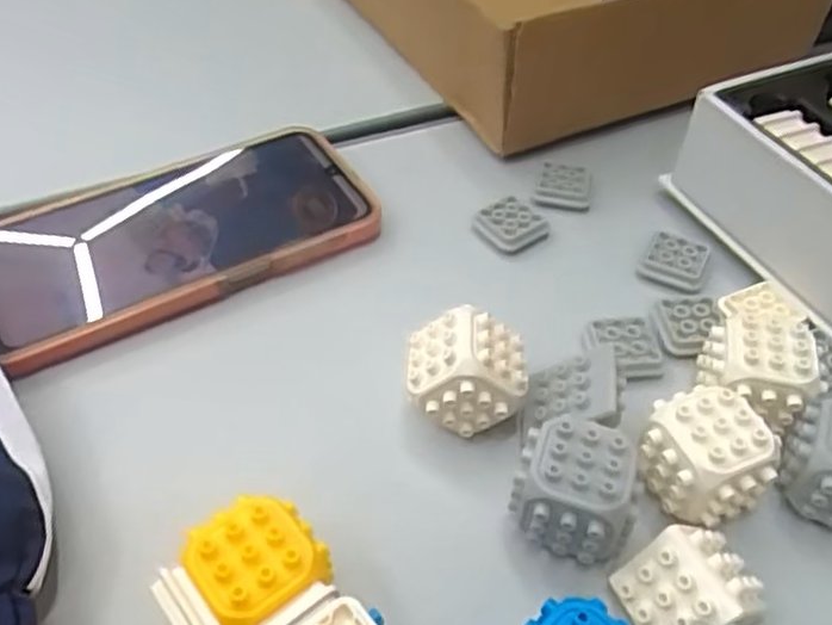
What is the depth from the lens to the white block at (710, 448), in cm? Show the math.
Edges: (711, 386), (711, 528)
Real size parallel to the image plane ~ 4.6 cm
Apparent size = 528 - 386 = 142 px
Focal length ~ 760 px
Depth = focal length * real size / apparent size = 760 * 4.6 / 142 = 24.6 cm
